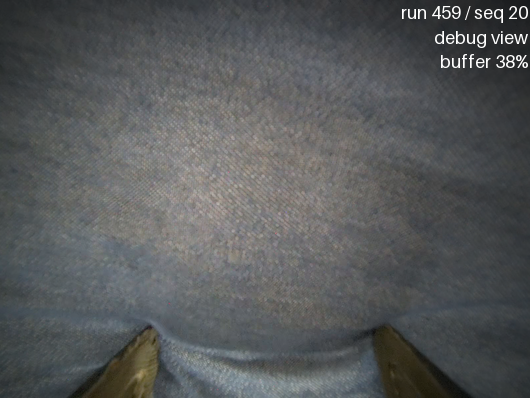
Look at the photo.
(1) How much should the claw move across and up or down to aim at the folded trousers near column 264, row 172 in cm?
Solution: left 0.0, up 6.2
